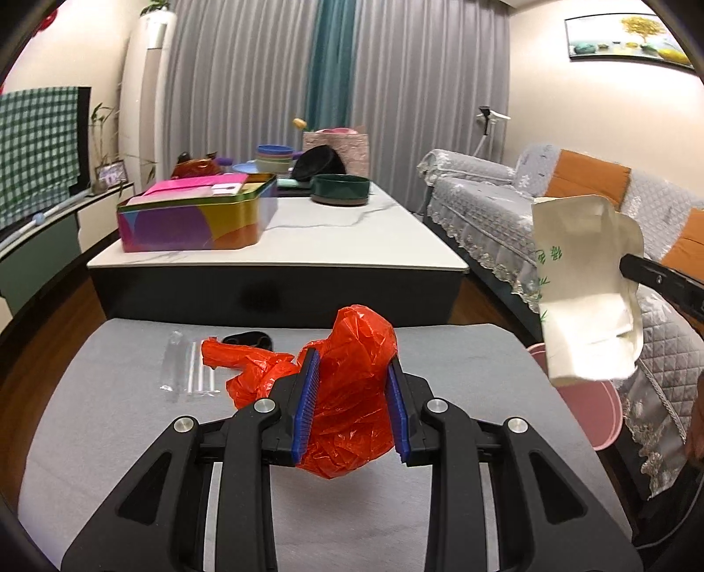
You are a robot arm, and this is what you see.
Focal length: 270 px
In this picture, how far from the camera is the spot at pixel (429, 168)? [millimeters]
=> 1626mm
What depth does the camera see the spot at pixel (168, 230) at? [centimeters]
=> 30.9cm
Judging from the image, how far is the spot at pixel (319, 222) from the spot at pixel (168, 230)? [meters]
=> 0.251m
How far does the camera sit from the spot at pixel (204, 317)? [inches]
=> 13.4in
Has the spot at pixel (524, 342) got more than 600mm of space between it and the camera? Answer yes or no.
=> yes
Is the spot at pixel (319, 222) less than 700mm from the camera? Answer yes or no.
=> yes
